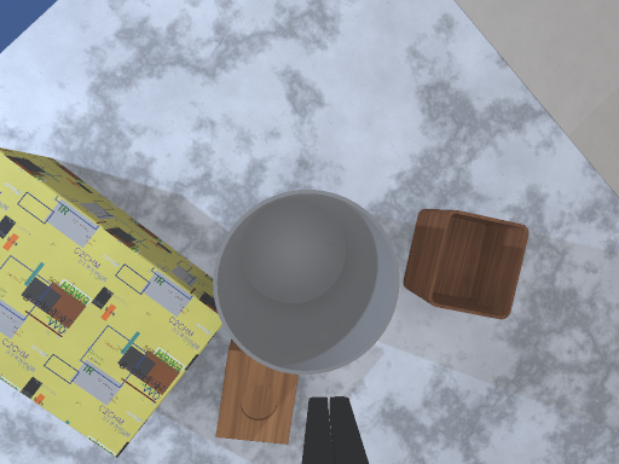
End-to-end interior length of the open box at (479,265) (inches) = 2.5
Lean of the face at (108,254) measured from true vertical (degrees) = 90
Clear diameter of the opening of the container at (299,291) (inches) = 3.4
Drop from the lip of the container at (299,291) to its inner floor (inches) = 5.3
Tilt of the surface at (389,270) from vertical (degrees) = 1
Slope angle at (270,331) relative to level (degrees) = 90
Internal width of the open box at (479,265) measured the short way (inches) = 2.2
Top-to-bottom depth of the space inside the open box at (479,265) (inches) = 2.2
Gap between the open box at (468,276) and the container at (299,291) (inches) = 1.9
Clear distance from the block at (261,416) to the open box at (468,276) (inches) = 3.8
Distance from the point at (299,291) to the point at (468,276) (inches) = 5.5
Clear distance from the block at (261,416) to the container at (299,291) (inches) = 1.2
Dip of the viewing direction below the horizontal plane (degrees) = 84
